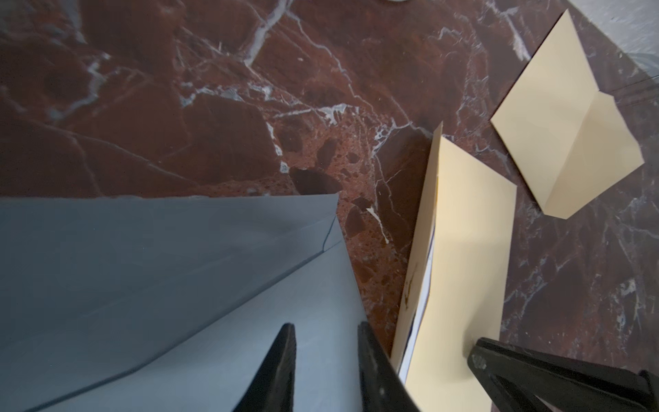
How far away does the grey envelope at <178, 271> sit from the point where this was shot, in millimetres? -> It's 105 millimetres away.
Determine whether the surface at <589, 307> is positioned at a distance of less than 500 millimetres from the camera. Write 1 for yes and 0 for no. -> 1
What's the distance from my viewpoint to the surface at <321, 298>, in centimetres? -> Close to 13.2 centimetres.
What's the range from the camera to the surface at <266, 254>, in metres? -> The camera is 0.121 metres from the surface at <266, 254>.
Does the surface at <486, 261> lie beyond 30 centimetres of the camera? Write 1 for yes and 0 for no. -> 0
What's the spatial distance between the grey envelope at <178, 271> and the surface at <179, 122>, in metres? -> ~0.065 metres
